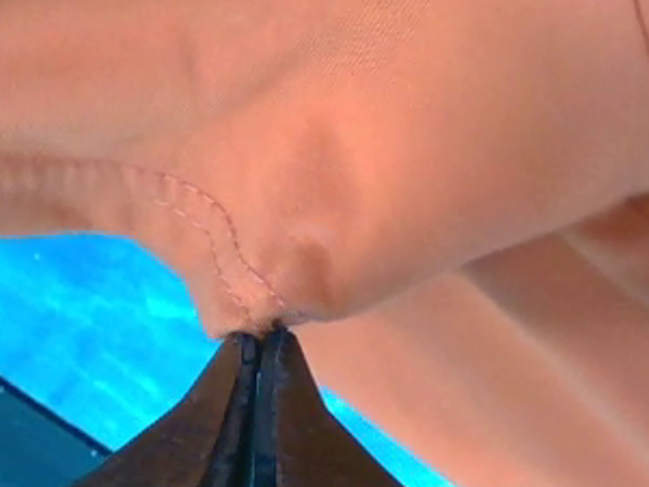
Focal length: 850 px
The depth of the spot at x=264, y=233 is 13.6 cm.
Between the spot at x=481, y=270 and the spot at x=415, y=382, the object deeper in the scene is the spot at x=415, y=382.
Of the spot at x=540, y=80 and the spot at x=67, y=50, the one farther from the camera is the spot at x=67, y=50.
